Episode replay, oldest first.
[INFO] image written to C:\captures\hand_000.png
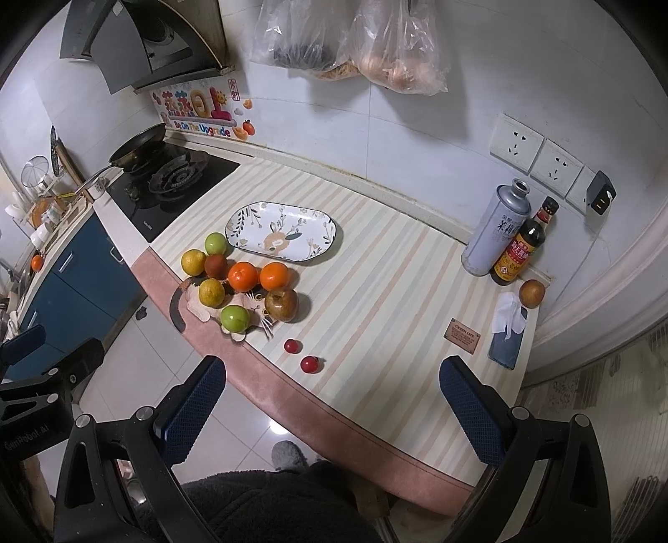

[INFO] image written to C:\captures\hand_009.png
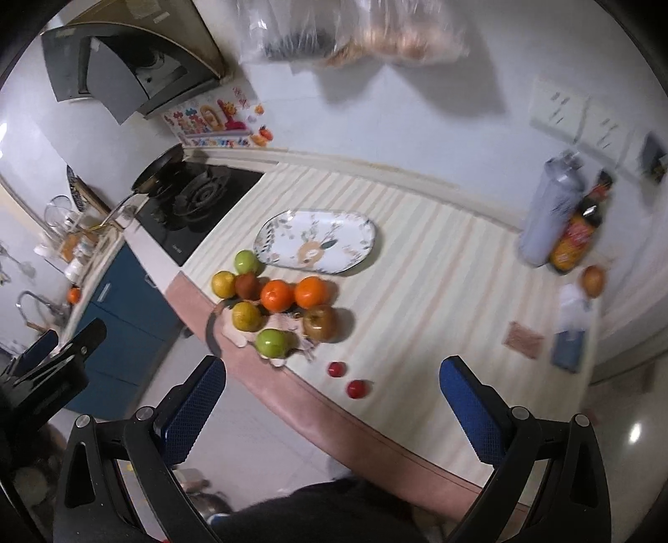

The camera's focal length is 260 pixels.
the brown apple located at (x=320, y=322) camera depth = 0.424 m
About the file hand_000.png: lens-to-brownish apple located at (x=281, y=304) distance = 0.451 m
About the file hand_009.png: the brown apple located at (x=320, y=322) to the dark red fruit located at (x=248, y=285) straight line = 0.189 m
